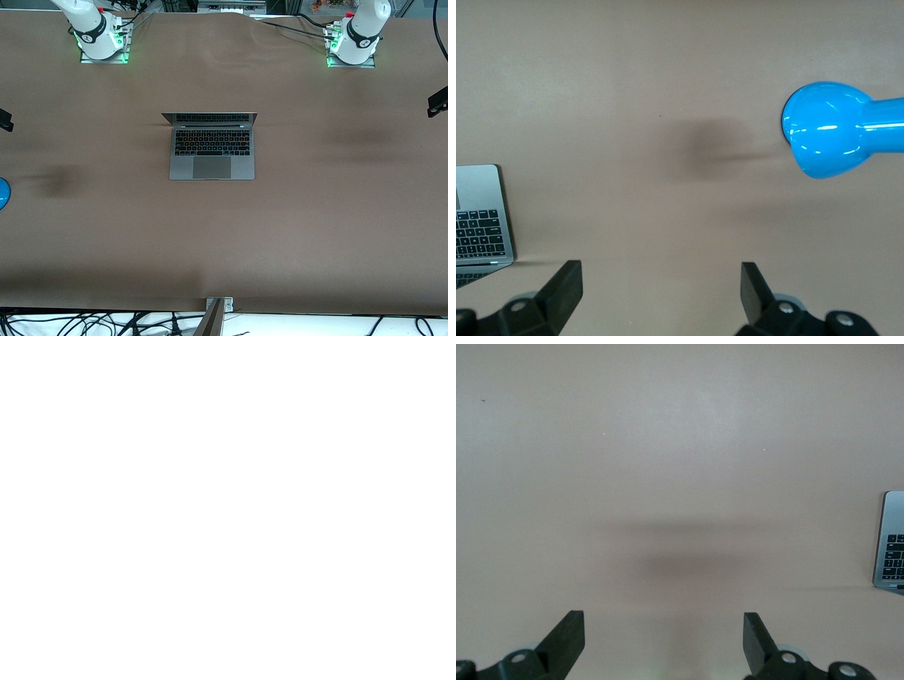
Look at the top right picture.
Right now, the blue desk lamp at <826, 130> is 0.241 m from the gripper tips.
